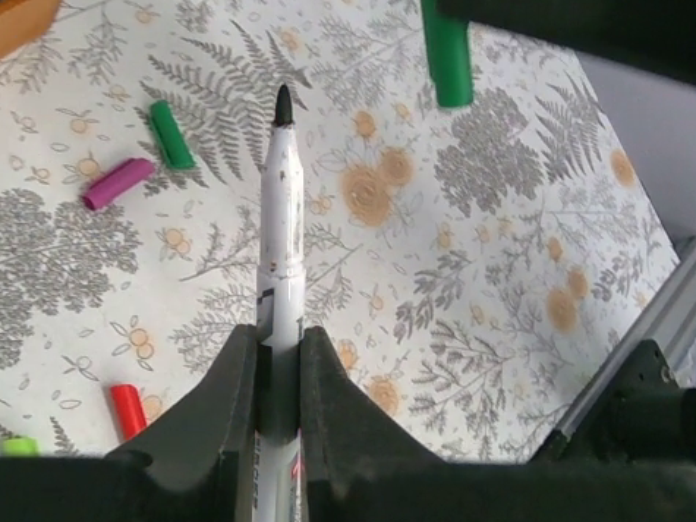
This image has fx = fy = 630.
Does the spot at pixel (x=460, y=79) lie farther from the camera than the spot at pixel (x=629, y=374)? (Y/N)
N.
I want to know how far the spot at pixel (x=305, y=6) is from the camera. I need it in inches.
18.1
i need the depth for the spot at pixel (x=670, y=333)
I need it in inches.
26.2
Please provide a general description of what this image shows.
A gripper holds a marker upright above a tablecloth with a botanical pattern, on which several colourful caps are scattered.
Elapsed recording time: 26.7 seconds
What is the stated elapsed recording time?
The elapsed recording time is 26.7 seconds.
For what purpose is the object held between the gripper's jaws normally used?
Writing or drawing
Where along the depth axis is the white pen at (x=282, y=235), counting from the camera? I need it in inches.
4.7
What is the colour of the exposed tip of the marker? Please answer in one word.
Black
